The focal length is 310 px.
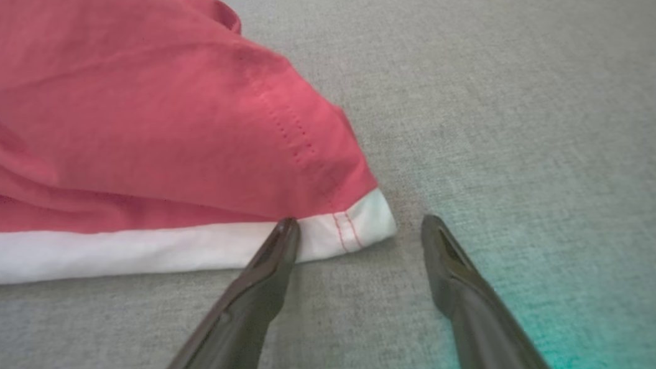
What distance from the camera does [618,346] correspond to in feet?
0.215

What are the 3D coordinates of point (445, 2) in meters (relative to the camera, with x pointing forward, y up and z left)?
(0.194, 0.116, -0.075)

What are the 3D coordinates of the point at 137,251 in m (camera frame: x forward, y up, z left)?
(0.107, -0.023, 0.064)

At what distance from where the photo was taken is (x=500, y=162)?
4.13 inches

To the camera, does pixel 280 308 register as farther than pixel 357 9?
No

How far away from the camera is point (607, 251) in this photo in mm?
79

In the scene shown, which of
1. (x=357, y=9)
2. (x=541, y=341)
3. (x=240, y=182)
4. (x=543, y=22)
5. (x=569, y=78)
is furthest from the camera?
(x=357, y=9)

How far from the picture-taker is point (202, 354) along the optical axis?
6.4 cm

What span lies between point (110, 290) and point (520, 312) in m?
0.126

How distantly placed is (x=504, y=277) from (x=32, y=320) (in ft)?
0.492

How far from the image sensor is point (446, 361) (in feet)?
0.238

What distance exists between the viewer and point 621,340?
2.60 inches

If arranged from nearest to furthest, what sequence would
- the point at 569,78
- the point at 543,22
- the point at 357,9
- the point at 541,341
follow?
1. the point at 541,341
2. the point at 569,78
3. the point at 543,22
4. the point at 357,9

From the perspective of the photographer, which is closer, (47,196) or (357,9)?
(47,196)

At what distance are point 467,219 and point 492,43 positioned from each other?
0.358 ft

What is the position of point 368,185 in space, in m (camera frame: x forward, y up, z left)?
(0.098, 0.000, -0.013)

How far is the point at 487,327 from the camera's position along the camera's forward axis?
6.1 cm

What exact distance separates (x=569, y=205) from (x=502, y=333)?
0.186ft

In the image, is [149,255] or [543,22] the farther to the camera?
[543,22]

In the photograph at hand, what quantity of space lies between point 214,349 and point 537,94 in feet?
0.480

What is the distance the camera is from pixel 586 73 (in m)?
0.127

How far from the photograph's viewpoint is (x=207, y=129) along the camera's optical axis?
3.81 inches
